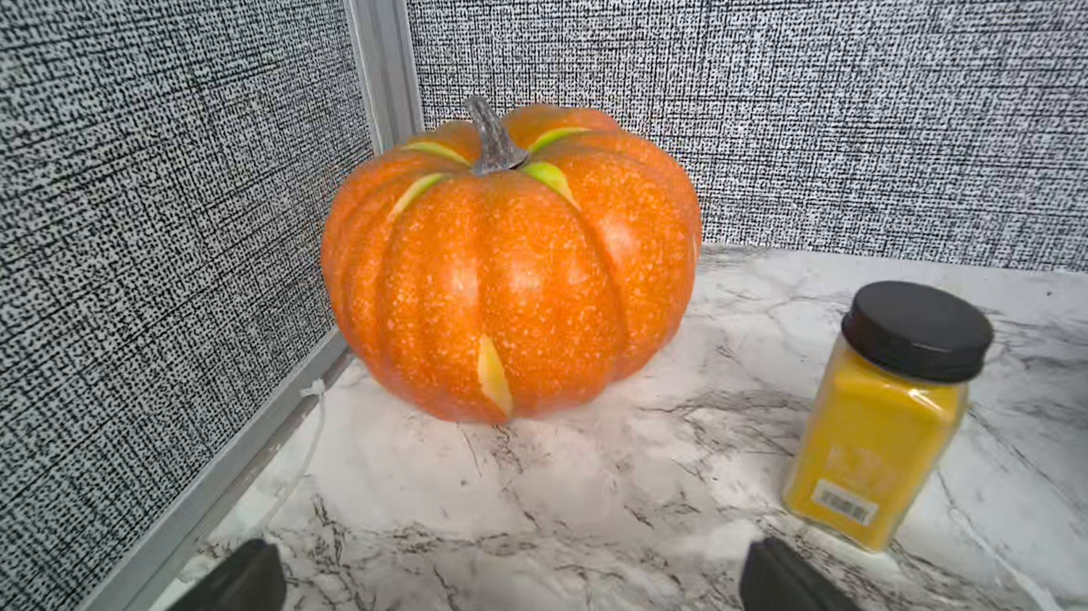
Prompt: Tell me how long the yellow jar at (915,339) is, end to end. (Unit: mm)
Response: Approx. 105 millimeters.

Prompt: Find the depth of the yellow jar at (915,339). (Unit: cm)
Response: Approx. 17.1 centimeters.

